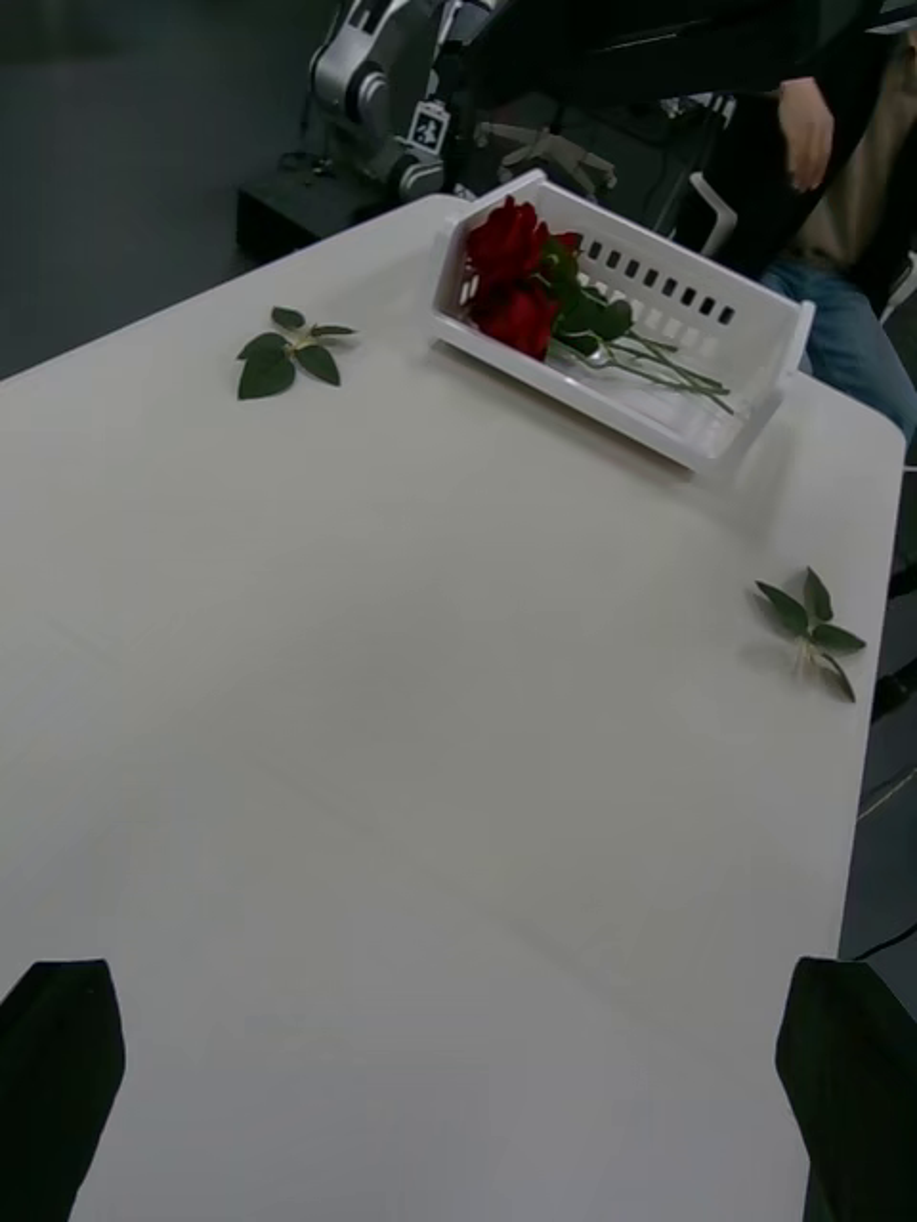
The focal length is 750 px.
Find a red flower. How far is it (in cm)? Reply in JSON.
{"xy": [526, 319], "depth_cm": 74.0}
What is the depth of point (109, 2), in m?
3.461
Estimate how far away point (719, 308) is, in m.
0.871
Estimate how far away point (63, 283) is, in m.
2.027
